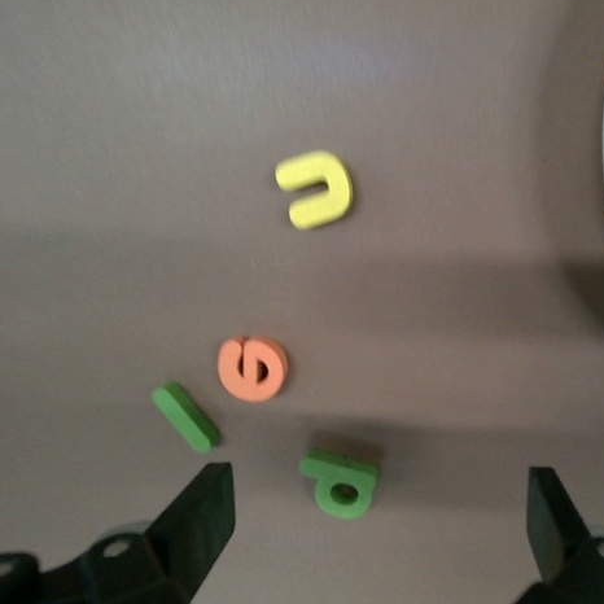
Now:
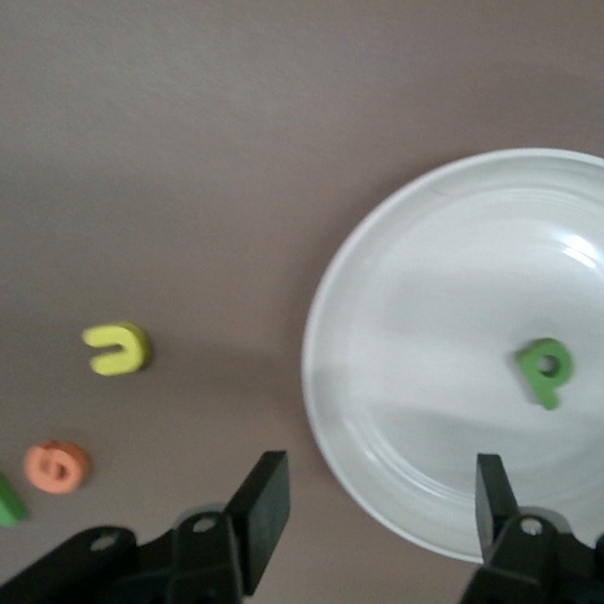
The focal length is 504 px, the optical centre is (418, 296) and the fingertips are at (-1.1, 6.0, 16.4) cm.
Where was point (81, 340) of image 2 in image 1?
[275, 179]
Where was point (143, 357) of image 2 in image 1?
[352, 194]
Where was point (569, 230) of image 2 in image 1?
out of view
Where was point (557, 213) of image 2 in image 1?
out of view
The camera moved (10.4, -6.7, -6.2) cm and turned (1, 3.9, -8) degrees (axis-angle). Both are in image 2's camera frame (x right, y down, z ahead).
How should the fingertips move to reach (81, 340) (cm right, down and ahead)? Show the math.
Same point in image 1: (275, 179)
Lens distortion: small
With the camera's turn undone = (275, 179) rotated by (-1, -3.9, 8) degrees = (256, 164)
Disparity in y = 164 - 340 = -176 px
Pixels from centre = 164 - 296 = -132 px
Depth = (focal length * move down - pixels from centre * move ahead) / disparity = (504 * (-6.7) - (-132) * (-6.2)) / (-176) = (-3376.8 - 818.4) / (-176) = -4195.2 / (-176) = 23.8 cm
Right of the camera ≈ -16.1 cm
Down from the camera ≈ 2.1 cm
From the fingertips = (right, down, depth) - fingertips = (-16.1, 2.1, 23.8) - (-1.1, 6.0, 16.4) = (-15.0, -3.9, 7.4) cm
Is that point where the fingertips would close? no
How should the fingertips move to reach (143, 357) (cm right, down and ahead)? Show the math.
Same point in image 1: (352, 194)
Lens distortion: small
With the camera's turn undone = (352, 194) rotated by (-1, -3.9, 8) degrees = (332, 191)
Disparity in x = 332 - 143 = 189 px
Pixels from centre = 332 - 418 = -86 px
Depth = (focal length * move right - pixels from centre * move ahead) / disparity = (504 * 10.4 - (-86) * (-6.2)) / 189 = (5241.6 - 533.2) / 189 = 4708.4 / 189 = 24.9 cm
Right of the camera = (x - centre x) * depth / focal length = (143 - 418) * 24.9 / 504 = -13.6 cm
Down from the camera = (y - centre y) * depth / focal length = (357 - 296) * 24.9 / 504 = 3.0 cm
From the fingertips = (right, down, depth) - fingertips = (-13.6, 3.0, 24.9) - (-1.1, 6.0, 16.4) = (-12.5, -3.0, 8.5) cm
Is that point where the fingertips would close? no
